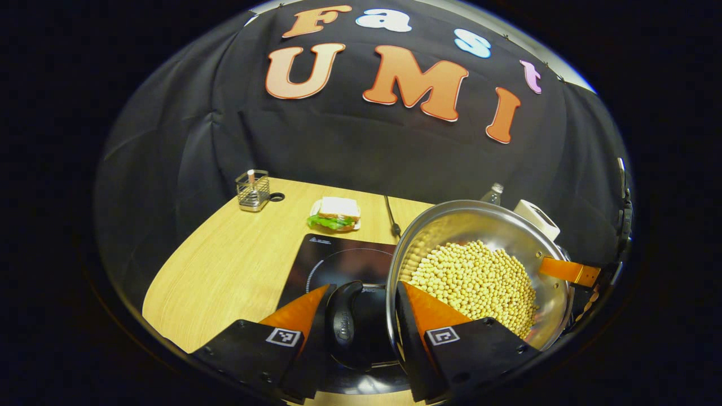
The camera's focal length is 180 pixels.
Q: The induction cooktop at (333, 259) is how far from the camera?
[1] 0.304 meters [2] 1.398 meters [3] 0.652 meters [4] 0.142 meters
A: [1]
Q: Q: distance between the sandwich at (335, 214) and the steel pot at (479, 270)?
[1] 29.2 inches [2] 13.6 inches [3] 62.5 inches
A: [2]
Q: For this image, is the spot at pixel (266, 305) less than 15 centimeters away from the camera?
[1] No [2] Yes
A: [1]
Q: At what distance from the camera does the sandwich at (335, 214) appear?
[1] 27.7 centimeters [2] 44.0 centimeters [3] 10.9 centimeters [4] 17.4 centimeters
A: [2]
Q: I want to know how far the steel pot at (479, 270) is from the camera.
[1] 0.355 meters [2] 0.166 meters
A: [2]
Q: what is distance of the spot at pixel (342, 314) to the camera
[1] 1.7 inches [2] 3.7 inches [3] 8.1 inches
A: [2]
